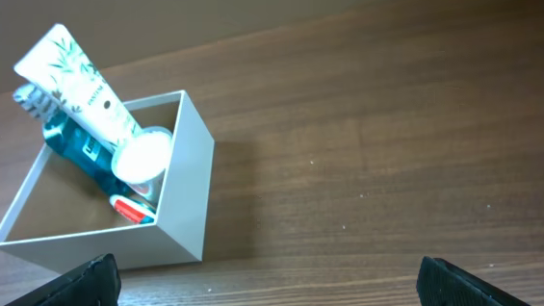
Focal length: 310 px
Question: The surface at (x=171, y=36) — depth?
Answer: 63.8 cm

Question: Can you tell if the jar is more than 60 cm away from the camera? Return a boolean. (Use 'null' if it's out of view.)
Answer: false

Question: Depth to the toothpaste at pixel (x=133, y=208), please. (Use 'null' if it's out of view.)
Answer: 38.9 cm

